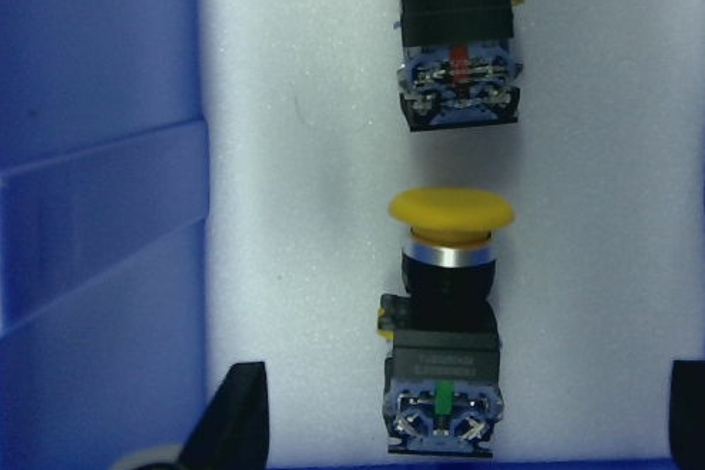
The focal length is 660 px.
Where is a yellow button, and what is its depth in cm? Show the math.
Pixel: (440, 214)
Edges: (392, 216), (513, 216)
Span in the image = 513 - 392 = 121 px
Real span ≈ 3.8 cm
Depth = focal length · real span / span in the image = 660 · 3.8 / 121 = 20.7 cm
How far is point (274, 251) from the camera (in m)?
0.225
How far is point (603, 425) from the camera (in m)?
0.229
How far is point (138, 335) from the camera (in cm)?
17.5
